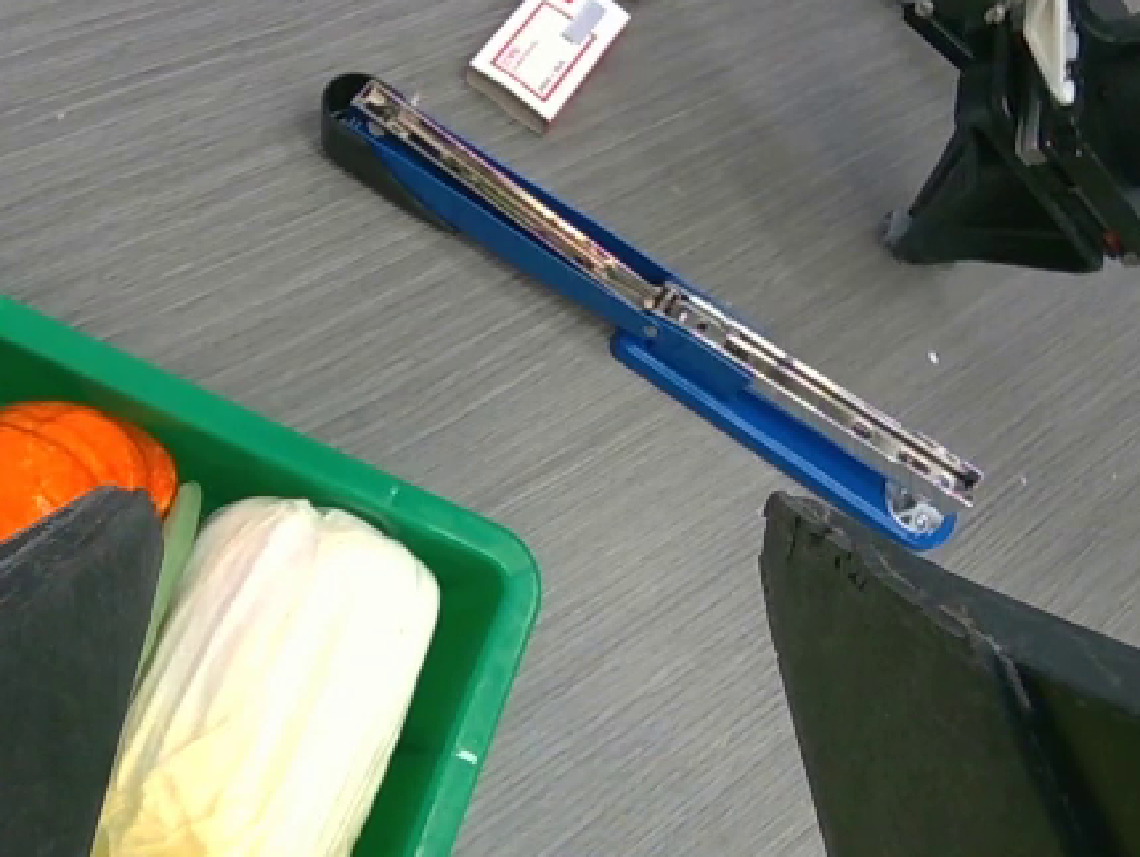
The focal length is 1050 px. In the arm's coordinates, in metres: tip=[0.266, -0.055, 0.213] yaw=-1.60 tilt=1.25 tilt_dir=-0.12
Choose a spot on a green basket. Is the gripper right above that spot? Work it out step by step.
Green basket: at (27, 354)
Spot straight below the gripper: (337, 627)
Offset right in the image: about -0.084 m
Offset up in the image: about 0.070 m
Image right, in the arm's axes = (cos(yaw), sin(yaw)) = (cos(-1.60), sin(-1.60)) = (-0.029, -1.000)
Image up, in the arm's axes = (-sin(yaw), cos(yaw)) = (1.000, -0.029)
Move = offset right * image right + offset up * image up = -0.084 * (-0.029, -1.000) + 0.070 * (1.000, -0.029) = (0.072, 0.082) m
Goal = tip + move = (0.266, -0.055) + (0.072, 0.082) = (0.338, 0.027) m
Distance to move = sqrt(0.072^2 + 0.082^2) = 0.109 m
Lined up (within 0.02 m)? 0.109 >= 0.02, so no
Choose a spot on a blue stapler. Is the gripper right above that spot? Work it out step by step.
Blue stapler: at (876, 470)
Spot straight below the gripper: (337, 627)
Offset right in the image: about 0.209 m
Offset up in the image: about 0.070 m
Image right, in the arm's axes = (cos(yaw), sin(yaw)) = (cos(-1.60), sin(-1.60)) = (-0.029, -1.000)
Image up, in the arm's axes = (-sin(yaw), cos(yaw)) = (1.000, -0.029)
Move = offset right * image right + offset up * image up = 0.209 * (-0.029, -1.000) + 0.070 * (1.000, -0.029) = (0.064, -0.211) m
Goal = tip + move = (0.266, -0.055) + (0.064, -0.211) = (0.330, -0.266) m
Distance to move = sqrt(0.064^2 + (-0.211)^2) = 0.220 m
Lined up (within 0.02 m)? 0.220 >= 0.02, so no
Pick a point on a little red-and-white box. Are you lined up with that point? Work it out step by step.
Little red-and-white box: at (539, 59)
Spot straight below the gripper: (337, 627)
Offset right in the image: about 0.079 m
Offset up in the image: about 0.230 m
Image right, in the arm's axes = (cos(yaw), sin(yaw)) = (cos(-1.60), sin(-1.60)) = (-0.029, -1.000)
Image up, in the arm's axes = (-sin(yaw), cos(yaw)) = (1.000, -0.029)
Move = offset right * image right + offset up * image up = 0.079 * (-0.029, -1.000) + 0.230 * (1.000, -0.029) = (0.228, -0.086) m
Goal = tip + move = (0.266, -0.055) + (0.228, -0.086) = (0.494, -0.141) m
Distance to move = sqrt(0.228^2 + (-0.086)^2) = 0.244 m
Lined up (within 0.02 m)? 0.244 >= 0.02, so no
